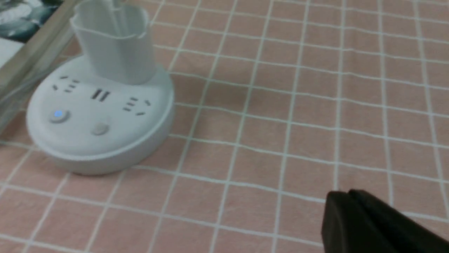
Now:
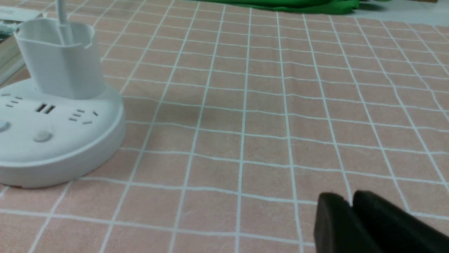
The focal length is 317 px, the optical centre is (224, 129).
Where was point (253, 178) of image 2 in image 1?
[295, 175]
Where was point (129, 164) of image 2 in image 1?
[178, 152]
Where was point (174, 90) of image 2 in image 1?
[221, 66]
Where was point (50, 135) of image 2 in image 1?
[107, 127]
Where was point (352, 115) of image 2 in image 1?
[413, 102]
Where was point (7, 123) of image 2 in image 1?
[67, 113]
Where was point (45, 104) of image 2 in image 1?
[100, 90]
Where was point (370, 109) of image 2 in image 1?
[432, 94]
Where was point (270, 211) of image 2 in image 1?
[309, 214]
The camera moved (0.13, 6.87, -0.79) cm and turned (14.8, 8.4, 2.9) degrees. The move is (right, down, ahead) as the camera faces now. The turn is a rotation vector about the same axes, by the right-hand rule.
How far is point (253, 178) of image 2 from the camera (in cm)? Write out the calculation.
Match in image 1: (295, 175)
Lens distortion: small
Without the rotation = (295, 175) rotated by (-14.8, -8.4, -2.9) degrees = (255, 259)
Shift in y = 259 − 178 = 81 px
Pixels from centre = 259 − 129 = 130 px
Depth = (focal length × move down − pixels from centre × move ahead) / shift = (317 × 6.87 − 130 × (-0.79)) / 81 = (2177.79 − (-102.7)) / 81 = 2280.49 / 81 = 28.2 cm
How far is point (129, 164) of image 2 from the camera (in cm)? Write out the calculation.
Match in image 1: (178, 152)
Lens distortion: small
Without the rotation = (178, 152) rotated by (-14.8, -8.4, -2.9) degrees = (128, 244)
Shift in y = 244 − 164 = 80 px
Pixels from centre = 244 − 129 = 115 px
Depth = (focal length × move down − pixels from centre × move ahead) / shift = (317 × 6.87 − 115 × (-0.79)) / 80 = (2177.79 − (-90.85)) / 80 = 2268.64 / 80 = 28.4 cm
